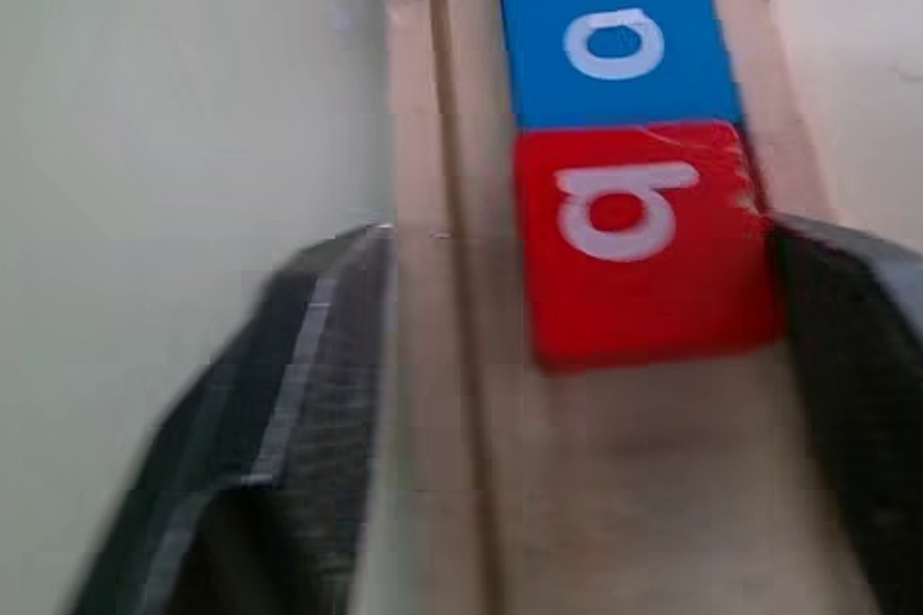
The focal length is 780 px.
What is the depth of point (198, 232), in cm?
11.8
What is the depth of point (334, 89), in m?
0.128
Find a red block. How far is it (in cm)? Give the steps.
Location: (643, 226)
Edges: (526, 255), (767, 228)
Size in the image = sqrt((767 - 526)^2 + (255 - 228)^2) = 243 px
Physical size ≈ 3.1 cm
Distance = focal length * physical size / size in the image = 780 * 3.1 / 243 = 10.0 cm
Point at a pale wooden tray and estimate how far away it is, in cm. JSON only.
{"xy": [626, 521], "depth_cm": 9.3}
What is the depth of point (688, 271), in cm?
9.5
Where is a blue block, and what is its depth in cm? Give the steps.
Location: (612, 42)
Edges: (509, 56), (722, 37)
Size in the image = sqrt((722 - 509)^2 + (56 - 37)^2) = 214 px
Physical size ≈ 3.1 cm
Distance = focal length * physical size / size in the image = 780 * 3.1 / 214 = 11.3 cm
